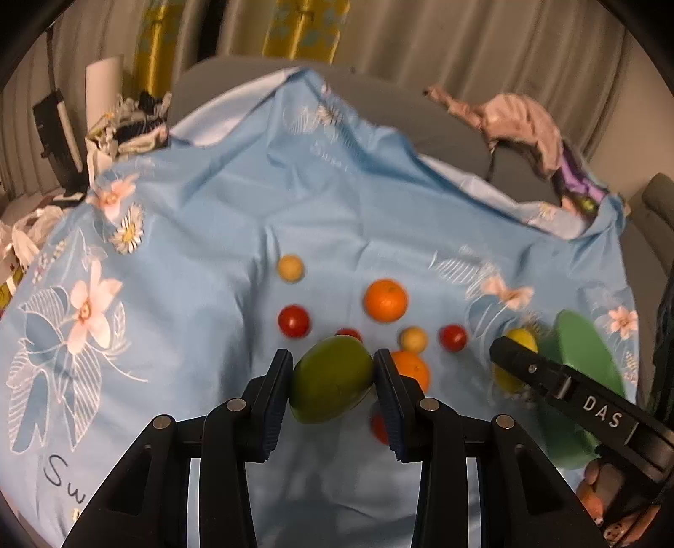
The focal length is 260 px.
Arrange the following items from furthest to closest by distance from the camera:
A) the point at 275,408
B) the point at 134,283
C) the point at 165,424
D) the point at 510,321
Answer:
the point at 510,321, the point at 134,283, the point at 275,408, the point at 165,424

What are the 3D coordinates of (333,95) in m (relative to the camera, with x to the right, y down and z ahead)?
(-0.003, -0.351, 0.375)

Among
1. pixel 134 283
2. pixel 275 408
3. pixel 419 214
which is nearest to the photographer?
pixel 275 408

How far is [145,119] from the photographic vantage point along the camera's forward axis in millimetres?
369

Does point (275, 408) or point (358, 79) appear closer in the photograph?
point (275, 408)

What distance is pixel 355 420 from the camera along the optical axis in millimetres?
181

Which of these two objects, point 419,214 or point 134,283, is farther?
point 419,214

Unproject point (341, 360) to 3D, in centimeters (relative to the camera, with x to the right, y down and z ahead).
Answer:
(0.3, 2.9, 10.5)

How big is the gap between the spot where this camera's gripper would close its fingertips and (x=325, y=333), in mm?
98

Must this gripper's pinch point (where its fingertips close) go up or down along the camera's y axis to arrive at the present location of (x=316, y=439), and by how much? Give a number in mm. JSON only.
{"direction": "down", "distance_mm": 73}

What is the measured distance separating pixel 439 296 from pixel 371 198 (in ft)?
0.674

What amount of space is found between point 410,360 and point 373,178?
400mm

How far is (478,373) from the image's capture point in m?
0.232

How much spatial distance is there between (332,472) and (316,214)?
0.859 ft

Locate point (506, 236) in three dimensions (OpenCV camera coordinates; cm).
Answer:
(37.3, -11.5, 47.0)

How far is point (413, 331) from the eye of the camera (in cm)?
22.8

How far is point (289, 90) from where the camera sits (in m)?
0.388

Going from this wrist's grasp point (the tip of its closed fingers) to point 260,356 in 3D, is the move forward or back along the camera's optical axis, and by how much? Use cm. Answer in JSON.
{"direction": "forward", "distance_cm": 6.6}

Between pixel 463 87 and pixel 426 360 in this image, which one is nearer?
pixel 426 360

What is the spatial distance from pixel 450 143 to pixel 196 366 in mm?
603

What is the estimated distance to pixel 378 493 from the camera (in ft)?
0.471

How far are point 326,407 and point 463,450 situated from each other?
5.9 cm

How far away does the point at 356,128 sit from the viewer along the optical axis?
41.0 cm

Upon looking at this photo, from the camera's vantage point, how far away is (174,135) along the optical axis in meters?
0.404

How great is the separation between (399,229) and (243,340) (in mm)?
268

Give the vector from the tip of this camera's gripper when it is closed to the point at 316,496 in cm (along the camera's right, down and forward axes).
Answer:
(-1.2, 10.6, 0.5)

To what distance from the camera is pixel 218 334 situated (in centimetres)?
17.1
